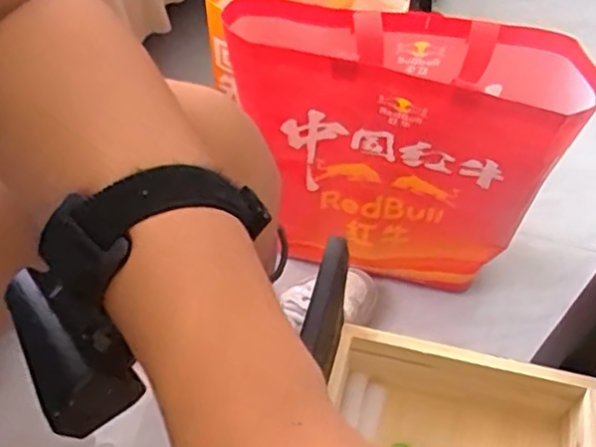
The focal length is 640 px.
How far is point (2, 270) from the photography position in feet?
1.10

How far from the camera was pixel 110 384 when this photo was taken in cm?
25.7

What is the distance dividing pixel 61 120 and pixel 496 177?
492 millimetres

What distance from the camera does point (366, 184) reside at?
768 mm

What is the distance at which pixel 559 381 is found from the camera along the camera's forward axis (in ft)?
1.83

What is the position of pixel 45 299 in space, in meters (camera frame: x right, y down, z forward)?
(-0.102, 0.030, 0.271)

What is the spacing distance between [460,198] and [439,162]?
7.6 cm

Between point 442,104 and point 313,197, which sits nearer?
point 442,104

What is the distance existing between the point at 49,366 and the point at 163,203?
3.31 inches

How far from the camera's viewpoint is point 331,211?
826mm

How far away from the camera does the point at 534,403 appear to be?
593mm

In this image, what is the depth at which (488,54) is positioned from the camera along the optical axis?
1.974ft

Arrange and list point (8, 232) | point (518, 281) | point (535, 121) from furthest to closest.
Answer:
point (518, 281)
point (535, 121)
point (8, 232)

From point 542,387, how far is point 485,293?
1.092 ft

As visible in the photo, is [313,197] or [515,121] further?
[313,197]

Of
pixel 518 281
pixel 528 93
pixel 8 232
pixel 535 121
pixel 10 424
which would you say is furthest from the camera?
pixel 518 281

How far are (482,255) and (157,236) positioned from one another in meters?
0.67

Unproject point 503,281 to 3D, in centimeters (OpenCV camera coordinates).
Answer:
(29.2, 8.2, 89.6)

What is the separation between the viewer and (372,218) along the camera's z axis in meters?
0.82

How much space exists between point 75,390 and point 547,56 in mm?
507

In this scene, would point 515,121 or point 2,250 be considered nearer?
point 2,250

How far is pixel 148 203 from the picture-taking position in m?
0.23

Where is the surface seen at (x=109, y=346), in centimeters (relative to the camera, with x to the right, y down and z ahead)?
(-7.1, 4.7, 25.5)
